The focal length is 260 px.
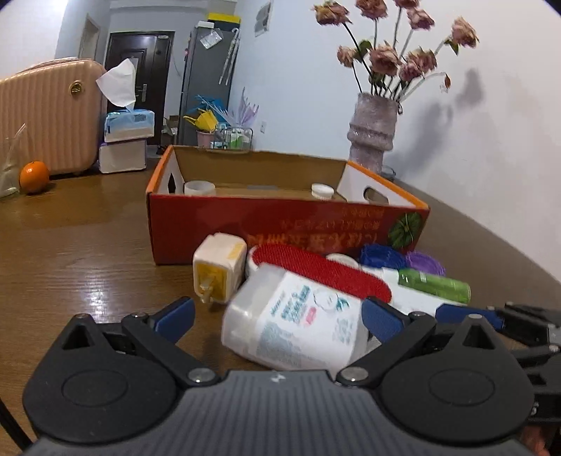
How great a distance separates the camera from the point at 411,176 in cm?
77.6

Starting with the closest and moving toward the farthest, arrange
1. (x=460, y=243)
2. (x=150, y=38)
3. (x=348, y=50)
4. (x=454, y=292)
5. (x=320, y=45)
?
(x=454, y=292) < (x=460, y=243) < (x=348, y=50) < (x=320, y=45) < (x=150, y=38)

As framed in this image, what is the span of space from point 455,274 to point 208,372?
1.176 feet

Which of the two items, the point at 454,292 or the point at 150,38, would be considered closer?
the point at 454,292

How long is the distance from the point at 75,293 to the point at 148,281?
0.070 meters

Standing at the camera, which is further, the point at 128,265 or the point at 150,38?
the point at 150,38

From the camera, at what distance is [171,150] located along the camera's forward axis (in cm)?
35.9

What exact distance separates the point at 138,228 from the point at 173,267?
9.3cm

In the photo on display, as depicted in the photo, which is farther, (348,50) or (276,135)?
(276,135)

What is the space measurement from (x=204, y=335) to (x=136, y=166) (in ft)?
1.390

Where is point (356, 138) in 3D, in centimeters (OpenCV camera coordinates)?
(20.7, -26.0, 66.0)

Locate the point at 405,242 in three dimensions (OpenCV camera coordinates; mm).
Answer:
(163, 11, 313)

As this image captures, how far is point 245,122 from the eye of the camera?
2.231 meters

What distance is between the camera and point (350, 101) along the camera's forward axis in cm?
103.6

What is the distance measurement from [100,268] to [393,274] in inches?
10.96

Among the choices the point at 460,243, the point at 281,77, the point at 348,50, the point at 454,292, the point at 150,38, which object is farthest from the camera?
the point at 150,38

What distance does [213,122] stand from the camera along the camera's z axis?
2.422m

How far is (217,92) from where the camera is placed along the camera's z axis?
2.632m

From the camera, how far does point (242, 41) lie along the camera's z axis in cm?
224.5

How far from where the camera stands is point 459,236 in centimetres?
43.8

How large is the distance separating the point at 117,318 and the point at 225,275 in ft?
0.302

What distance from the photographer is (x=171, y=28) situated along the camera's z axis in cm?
311.0

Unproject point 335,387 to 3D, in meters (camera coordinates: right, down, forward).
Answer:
(0.013, 0.037, 0.054)
